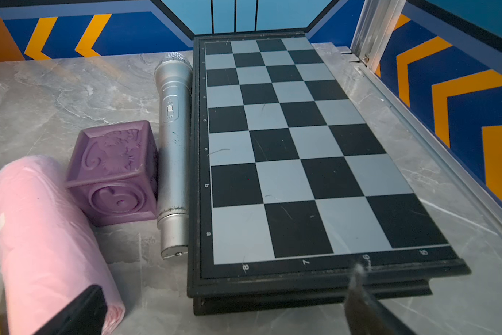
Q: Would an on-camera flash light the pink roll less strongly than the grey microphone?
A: No.
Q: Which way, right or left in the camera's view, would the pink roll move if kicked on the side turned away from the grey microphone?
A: Right.
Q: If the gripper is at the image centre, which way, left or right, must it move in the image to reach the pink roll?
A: Left.
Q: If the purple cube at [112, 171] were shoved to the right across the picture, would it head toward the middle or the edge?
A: The middle.
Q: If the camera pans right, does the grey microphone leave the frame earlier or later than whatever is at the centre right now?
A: Earlier.
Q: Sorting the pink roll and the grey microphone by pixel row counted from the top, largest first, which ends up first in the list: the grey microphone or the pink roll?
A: The pink roll.
